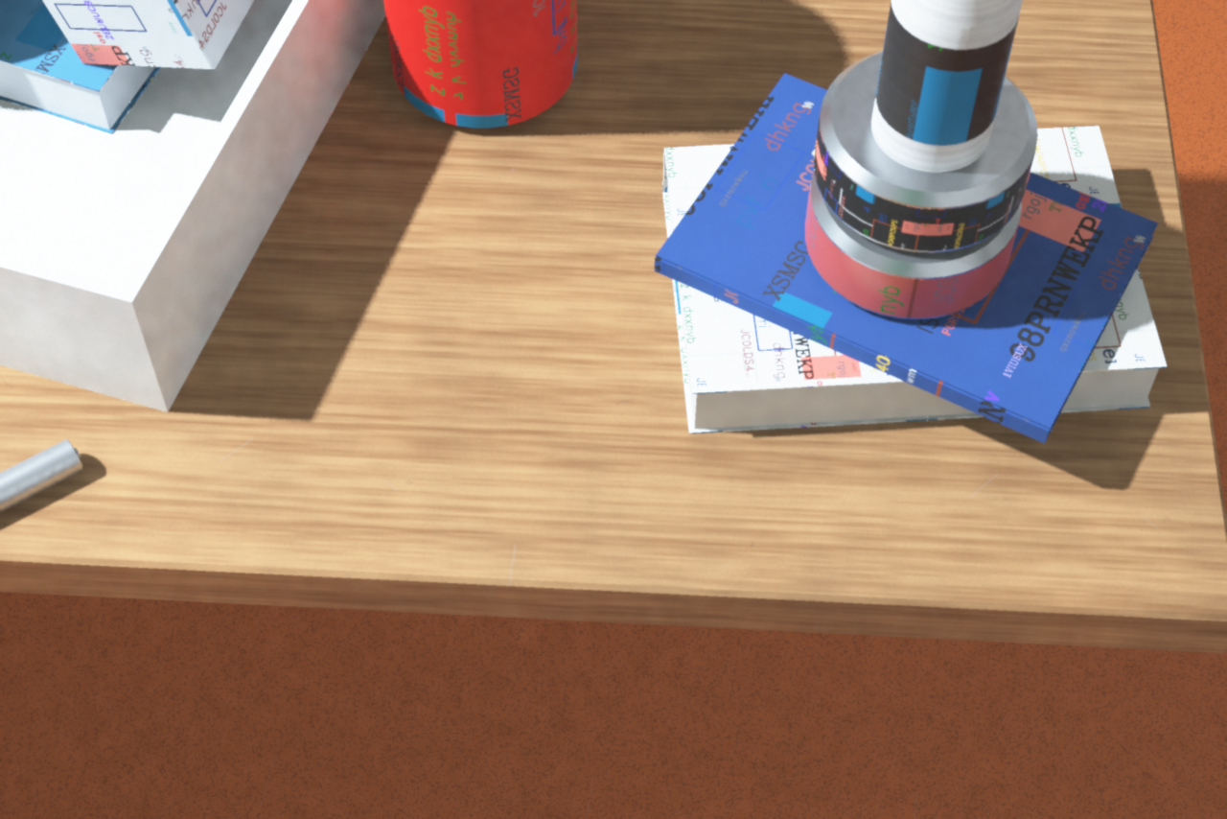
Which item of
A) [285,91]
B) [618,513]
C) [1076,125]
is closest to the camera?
[618,513]

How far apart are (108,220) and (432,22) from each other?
169 millimetres

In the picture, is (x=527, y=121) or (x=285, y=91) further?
(x=527, y=121)

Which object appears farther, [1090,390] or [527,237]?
[527,237]

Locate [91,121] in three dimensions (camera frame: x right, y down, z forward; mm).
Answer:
(-239, -132, 899)

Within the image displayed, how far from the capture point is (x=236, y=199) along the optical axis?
2.714ft

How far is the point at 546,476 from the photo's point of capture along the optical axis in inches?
31.42

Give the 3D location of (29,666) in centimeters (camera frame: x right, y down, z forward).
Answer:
(-43.0, 18.9, 144.1)

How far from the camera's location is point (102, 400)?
0.82 meters

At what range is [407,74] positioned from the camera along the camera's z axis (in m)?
0.89

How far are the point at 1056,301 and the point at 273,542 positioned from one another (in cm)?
33.1

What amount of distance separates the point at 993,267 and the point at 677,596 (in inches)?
7.15

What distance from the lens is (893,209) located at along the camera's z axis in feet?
2.45

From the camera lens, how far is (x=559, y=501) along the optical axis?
0.79 metres

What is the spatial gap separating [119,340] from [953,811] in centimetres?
80.2

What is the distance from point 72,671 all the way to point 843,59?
80.1 centimetres

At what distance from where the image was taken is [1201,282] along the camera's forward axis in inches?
64.84

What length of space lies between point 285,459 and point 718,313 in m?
0.19

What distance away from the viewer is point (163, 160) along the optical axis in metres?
0.89

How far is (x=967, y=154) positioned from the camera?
29.24 inches

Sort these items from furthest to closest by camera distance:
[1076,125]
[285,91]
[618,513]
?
[1076,125] → [285,91] → [618,513]

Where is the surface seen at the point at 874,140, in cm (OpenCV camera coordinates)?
(10.1, -10.4, 75.6)
